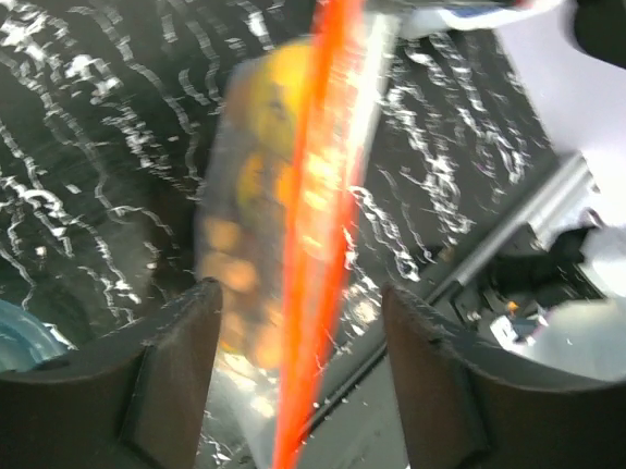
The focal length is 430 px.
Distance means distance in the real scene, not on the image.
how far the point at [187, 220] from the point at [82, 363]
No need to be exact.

0.35 meters.

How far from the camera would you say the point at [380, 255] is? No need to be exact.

0.52 meters.

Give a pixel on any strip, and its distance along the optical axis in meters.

[318, 207], 0.19 meters

